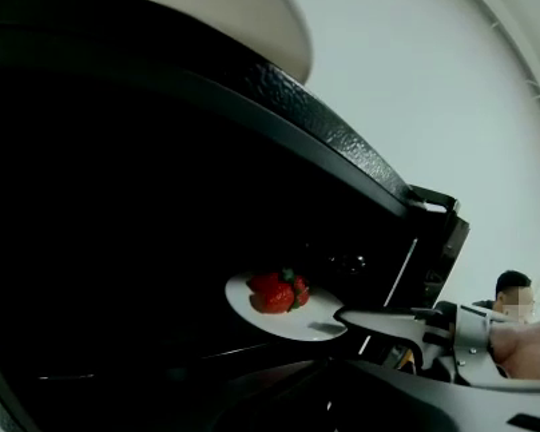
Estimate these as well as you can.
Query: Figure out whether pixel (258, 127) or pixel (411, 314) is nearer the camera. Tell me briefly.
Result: Pixel (258, 127), I think.
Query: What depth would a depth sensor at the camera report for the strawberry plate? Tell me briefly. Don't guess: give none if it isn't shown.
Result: Looks like 19.7 centimeters.
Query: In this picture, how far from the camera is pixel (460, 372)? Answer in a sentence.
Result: I'd say 6.0 centimeters.
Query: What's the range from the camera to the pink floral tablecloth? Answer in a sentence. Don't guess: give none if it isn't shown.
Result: none
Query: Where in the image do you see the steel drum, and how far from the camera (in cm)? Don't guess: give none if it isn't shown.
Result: none
